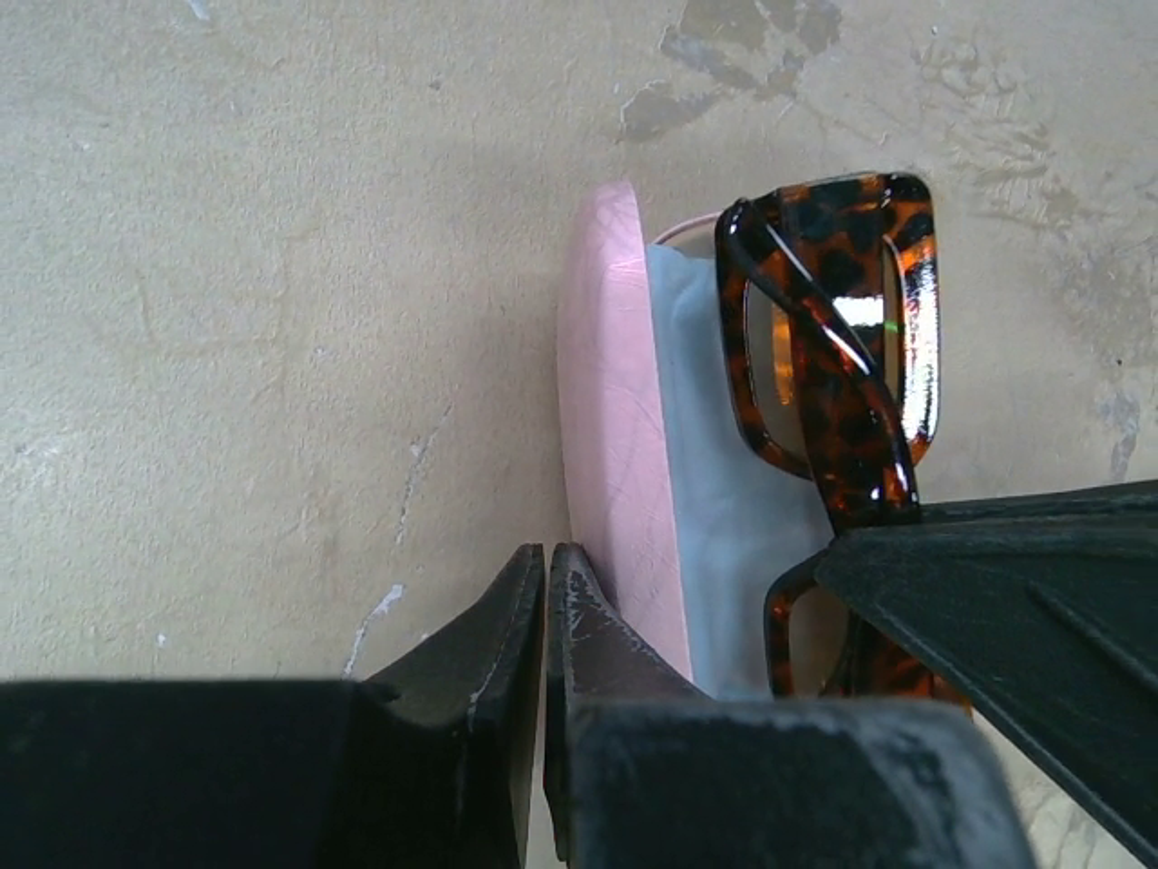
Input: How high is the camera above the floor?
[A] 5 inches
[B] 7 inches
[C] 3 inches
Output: B
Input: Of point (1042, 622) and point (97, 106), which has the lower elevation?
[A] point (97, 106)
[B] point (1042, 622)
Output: A
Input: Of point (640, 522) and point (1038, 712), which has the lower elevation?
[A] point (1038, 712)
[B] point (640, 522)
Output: B
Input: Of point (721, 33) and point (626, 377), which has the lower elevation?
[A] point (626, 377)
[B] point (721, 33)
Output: B
